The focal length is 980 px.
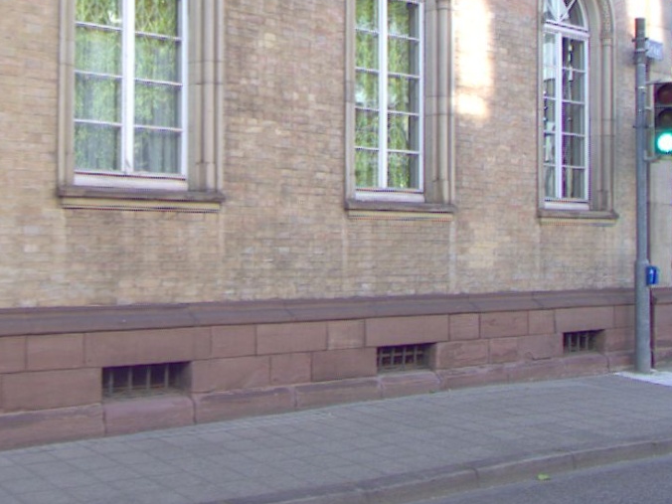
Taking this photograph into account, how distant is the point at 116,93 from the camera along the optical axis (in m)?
7.59

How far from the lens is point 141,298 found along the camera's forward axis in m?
7.43

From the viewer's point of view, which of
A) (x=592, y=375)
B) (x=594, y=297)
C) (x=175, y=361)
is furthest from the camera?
(x=594, y=297)

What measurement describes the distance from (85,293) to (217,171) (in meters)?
1.57

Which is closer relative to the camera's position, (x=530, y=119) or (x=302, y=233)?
(x=302, y=233)

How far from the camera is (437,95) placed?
33.2 ft

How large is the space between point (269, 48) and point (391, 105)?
1.89m

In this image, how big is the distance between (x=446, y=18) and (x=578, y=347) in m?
4.01

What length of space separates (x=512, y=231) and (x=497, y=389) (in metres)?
2.02

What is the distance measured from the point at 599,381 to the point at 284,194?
13.7ft

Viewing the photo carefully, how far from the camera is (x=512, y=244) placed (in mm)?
11012

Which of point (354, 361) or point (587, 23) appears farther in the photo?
point (587, 23)

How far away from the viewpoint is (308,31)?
8.76 meters

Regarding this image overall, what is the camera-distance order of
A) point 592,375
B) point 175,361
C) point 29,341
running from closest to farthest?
1. point 29,341
2. point 175,361
3. point 592,375

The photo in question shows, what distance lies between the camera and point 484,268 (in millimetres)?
10686

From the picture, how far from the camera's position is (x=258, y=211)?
27.6 ft

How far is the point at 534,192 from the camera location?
11.3 m

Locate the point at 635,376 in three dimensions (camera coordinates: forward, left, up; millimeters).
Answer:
(11300, -3134, -1261)

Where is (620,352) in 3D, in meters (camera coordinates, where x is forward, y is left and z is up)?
(12.26, -3.24, -1.11)

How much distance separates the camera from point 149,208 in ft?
24.9

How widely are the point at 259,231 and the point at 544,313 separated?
13.6 feet

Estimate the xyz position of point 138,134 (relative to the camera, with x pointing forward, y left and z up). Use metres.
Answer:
(7.98, 1.63, 0.94)

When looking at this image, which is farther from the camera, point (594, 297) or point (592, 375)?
point (594, 297)
